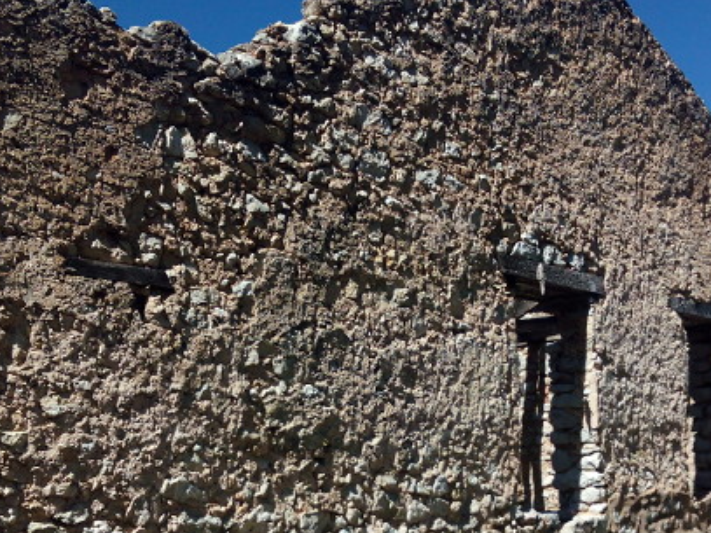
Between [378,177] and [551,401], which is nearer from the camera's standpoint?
[378,177]

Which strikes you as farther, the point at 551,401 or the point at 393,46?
the point at 551,401

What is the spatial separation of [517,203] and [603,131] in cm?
173

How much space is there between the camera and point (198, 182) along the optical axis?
5.33 m

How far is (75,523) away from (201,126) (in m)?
2.31

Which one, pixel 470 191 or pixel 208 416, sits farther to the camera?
pixel 470 191

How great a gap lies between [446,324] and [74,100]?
120 inches

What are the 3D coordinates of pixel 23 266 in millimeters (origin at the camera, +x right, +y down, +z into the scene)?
(-1602, 7, 4558)

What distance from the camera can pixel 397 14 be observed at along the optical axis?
6838mm

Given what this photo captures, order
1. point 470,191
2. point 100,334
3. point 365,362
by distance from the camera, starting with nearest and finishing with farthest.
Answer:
point 100,334 < point 365,362 < point 470,191

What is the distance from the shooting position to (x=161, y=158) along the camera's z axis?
17.1ft

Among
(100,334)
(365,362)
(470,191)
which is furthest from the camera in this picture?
(470,191)

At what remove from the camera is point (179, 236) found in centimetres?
520

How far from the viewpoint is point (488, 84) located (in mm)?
7549

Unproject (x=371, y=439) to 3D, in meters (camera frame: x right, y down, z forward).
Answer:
(0.10, 1.14, 6.03)

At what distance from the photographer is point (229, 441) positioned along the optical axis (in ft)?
17.1

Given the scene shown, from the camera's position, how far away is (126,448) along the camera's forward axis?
4.76 m

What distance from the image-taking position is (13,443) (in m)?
4.36

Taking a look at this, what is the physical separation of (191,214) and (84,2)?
47.1 inches

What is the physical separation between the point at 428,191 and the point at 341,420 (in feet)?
6.25

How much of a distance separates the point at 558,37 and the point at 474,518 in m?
4.34

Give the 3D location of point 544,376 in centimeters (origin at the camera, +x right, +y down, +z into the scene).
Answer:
(197, 115, 952)

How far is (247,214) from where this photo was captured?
551cm
